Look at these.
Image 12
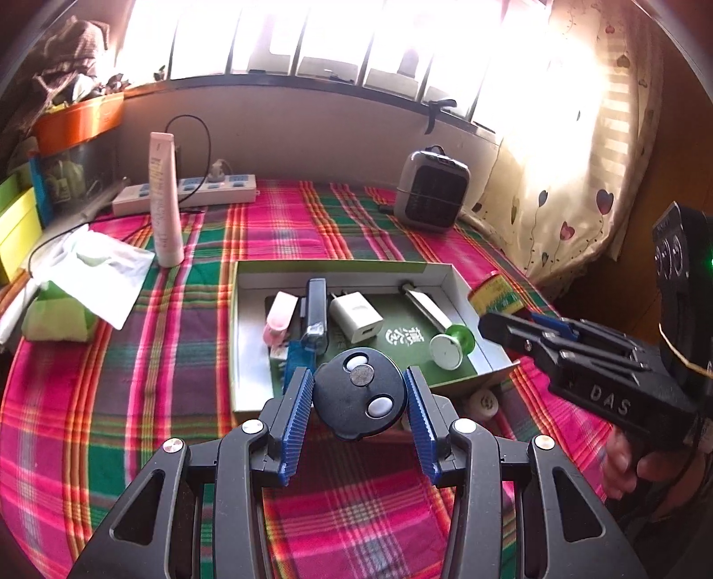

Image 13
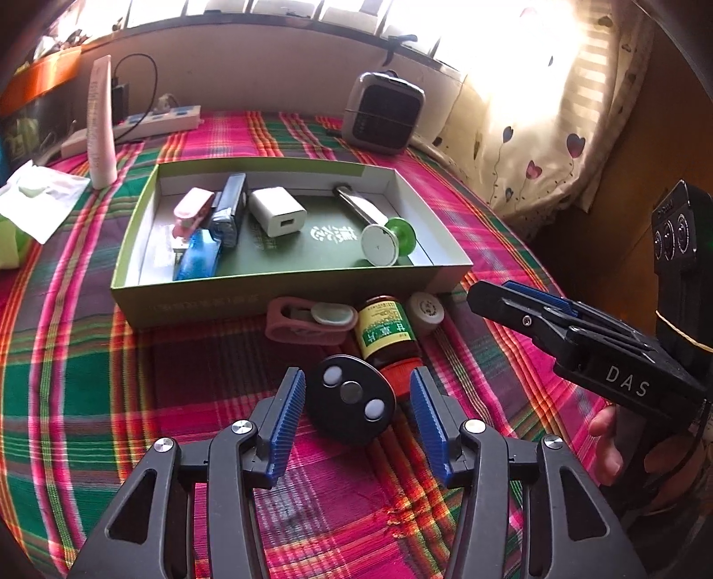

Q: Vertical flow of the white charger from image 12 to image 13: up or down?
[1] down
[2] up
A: [2] up
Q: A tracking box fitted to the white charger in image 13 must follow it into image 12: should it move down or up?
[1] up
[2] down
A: [2] down
